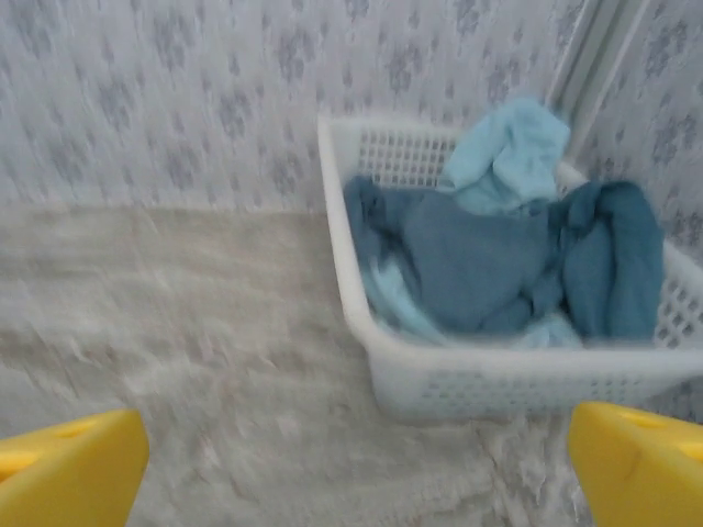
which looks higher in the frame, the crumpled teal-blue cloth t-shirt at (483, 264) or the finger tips The crumpled teal-blue cloth t-shirt at (483, 264)
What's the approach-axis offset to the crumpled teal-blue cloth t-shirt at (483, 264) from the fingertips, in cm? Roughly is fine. Around 22 centimeters
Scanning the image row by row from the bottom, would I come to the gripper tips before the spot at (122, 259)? Yes
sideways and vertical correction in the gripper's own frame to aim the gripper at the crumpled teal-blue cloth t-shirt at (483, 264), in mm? 97 millimeters right, 64 millimeters down
